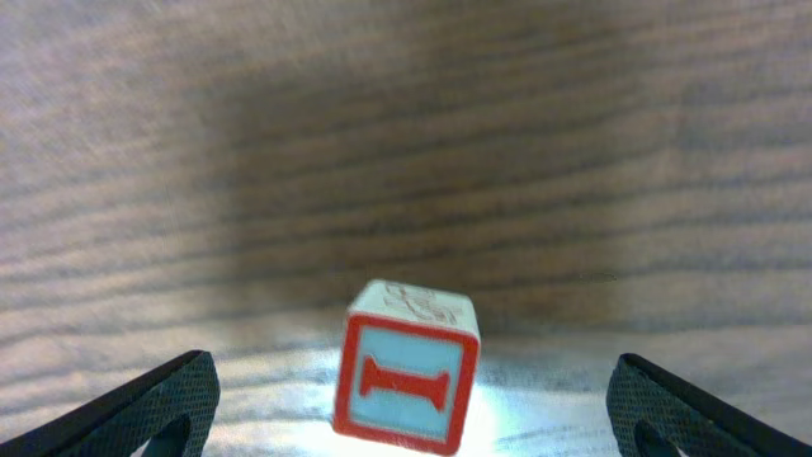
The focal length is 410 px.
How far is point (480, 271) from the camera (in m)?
0.116
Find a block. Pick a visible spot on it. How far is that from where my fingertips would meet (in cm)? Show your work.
Where the fingertips would meet: pixel (405, 375), depth ≈ 9.5 cm
Block: pixel (410, 357), depth ≈ 8.8 cm
Forward = object depth − fingertip depth = 8.8 − 9.5 = -0.7 cm
Right of the fingertips ≈ 0.1 cm
Down from the fingertips ≈ -0.6 cm
Total distance = √(forward² + right² + down²) = √((-0.7)² + 0.1² + (-0.6)²) = 0.9 cm
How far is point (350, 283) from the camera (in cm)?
12.0
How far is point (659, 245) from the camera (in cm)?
11.2
